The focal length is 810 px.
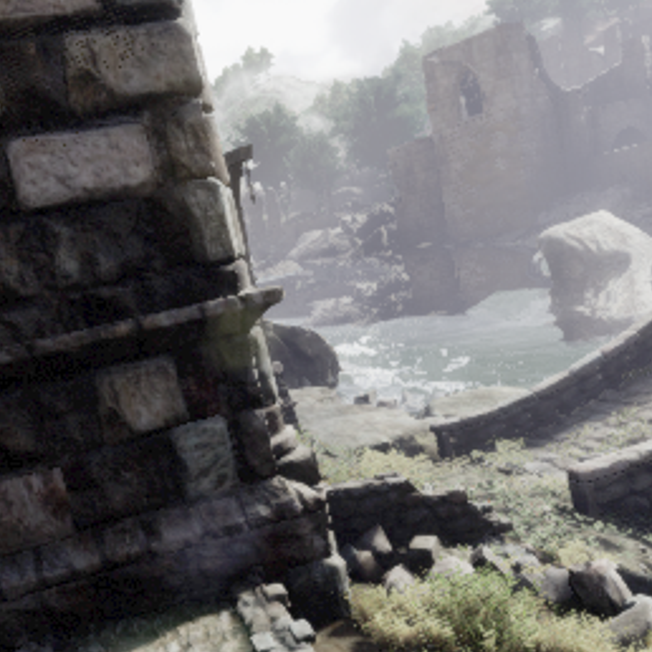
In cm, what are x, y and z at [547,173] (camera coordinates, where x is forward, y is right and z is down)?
(5125, 1268, -864)

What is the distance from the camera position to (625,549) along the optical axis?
9.47 metres

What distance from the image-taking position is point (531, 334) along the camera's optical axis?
106ft

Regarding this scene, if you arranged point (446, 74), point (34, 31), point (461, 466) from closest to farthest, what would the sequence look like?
point (34, 31)
point (461, 466)
point (446, 74)

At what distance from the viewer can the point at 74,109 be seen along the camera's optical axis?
19.9 feet

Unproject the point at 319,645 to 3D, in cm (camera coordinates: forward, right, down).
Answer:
(620, -6, 256)

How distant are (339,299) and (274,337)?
27.4m

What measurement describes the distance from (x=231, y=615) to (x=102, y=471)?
5.03 feet

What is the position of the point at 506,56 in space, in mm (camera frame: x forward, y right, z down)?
(49329, 9760, -14747)

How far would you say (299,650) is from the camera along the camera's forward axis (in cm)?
508

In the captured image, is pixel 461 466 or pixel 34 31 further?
pixel 461 466

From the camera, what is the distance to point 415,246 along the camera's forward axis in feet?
189

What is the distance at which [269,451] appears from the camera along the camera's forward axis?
22.1 feet

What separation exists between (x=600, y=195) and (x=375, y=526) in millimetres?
42857

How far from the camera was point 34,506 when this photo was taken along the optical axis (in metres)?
6.02

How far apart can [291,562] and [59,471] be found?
2.07 metres

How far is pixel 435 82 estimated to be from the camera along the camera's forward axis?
52904 mm

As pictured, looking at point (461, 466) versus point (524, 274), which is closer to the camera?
point (461, 466)

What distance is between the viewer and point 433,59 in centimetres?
5272

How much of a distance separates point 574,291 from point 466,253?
16.8 metres

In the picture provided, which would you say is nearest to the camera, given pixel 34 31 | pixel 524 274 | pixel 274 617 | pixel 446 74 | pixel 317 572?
pixel 274 617

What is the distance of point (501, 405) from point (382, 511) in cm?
654

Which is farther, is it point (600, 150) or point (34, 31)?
point (600, 150)
